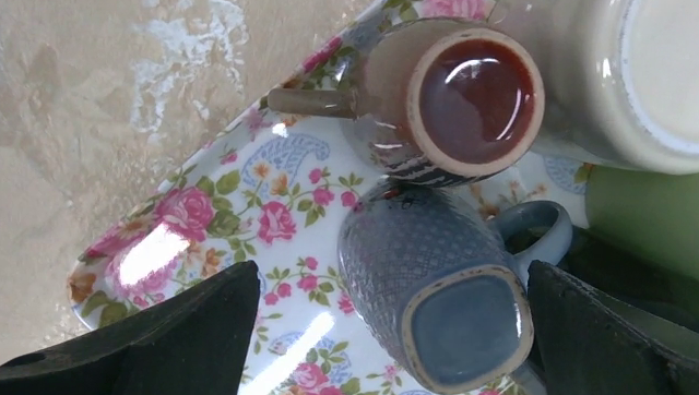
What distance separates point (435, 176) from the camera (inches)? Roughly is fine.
Looks like 6 inches.
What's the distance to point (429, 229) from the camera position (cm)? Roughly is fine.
Somewhere near 16 centimetres.
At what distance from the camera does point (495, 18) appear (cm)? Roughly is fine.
Approximately 20 centimetres.
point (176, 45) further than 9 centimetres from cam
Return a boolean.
True
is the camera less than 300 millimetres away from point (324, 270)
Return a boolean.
True
